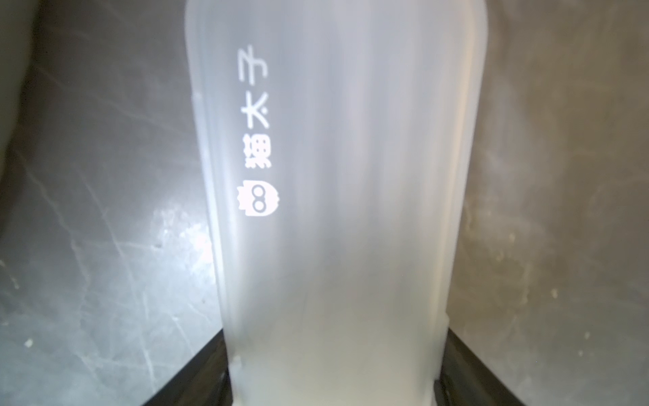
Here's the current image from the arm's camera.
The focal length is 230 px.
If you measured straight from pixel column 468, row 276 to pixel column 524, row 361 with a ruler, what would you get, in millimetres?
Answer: 52 mm
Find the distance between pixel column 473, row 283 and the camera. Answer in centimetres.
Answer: 9.2 cm
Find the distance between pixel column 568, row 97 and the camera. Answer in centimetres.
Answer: 7.5 cm
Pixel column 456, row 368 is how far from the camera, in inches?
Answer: 2.9 in
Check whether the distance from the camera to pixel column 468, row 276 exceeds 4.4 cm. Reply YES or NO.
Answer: YES
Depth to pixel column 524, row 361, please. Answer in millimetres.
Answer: 103 mm
